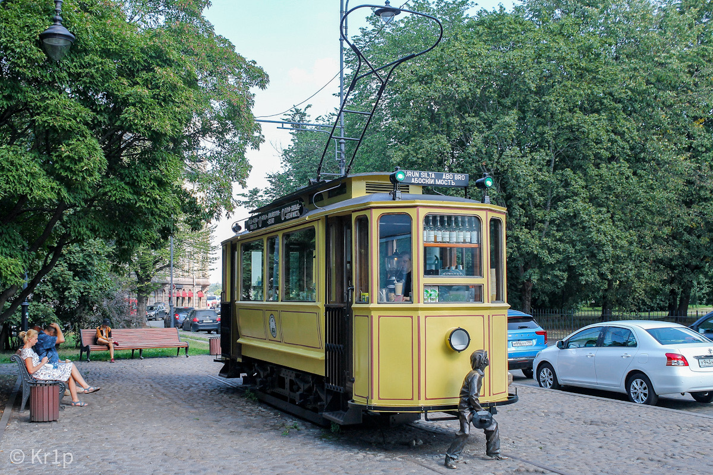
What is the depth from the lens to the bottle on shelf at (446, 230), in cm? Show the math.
Edge pixels: (445, 216), (445, 242)
Actual size across the view ≈ 31.0 cm
Size in pixels = 242 − 216 = 26 px
Focal length ≈ 650 px
Depth = focal length × actual size ÷ size in pixels = 650 × 31.0 ÷ 26 = 775.0 cm
